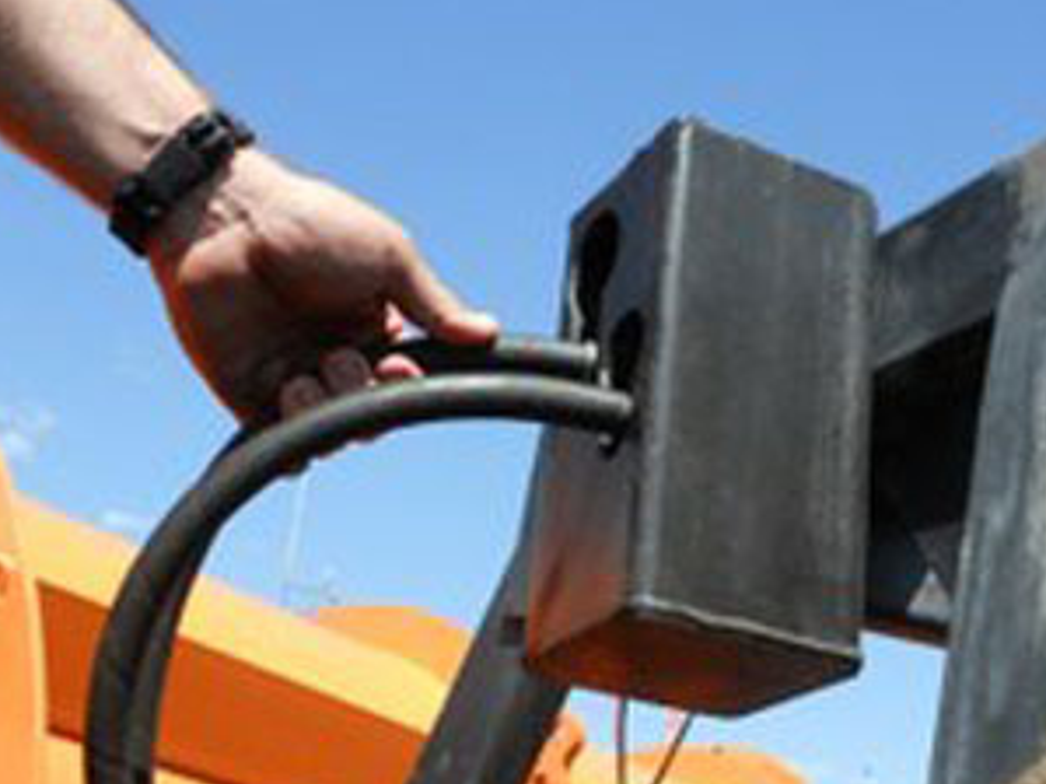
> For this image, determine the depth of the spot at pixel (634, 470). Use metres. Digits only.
1.38
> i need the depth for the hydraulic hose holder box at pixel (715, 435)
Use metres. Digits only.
1.39
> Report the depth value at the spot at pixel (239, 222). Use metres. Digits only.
1.71
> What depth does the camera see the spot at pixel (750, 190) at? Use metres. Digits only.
1.43
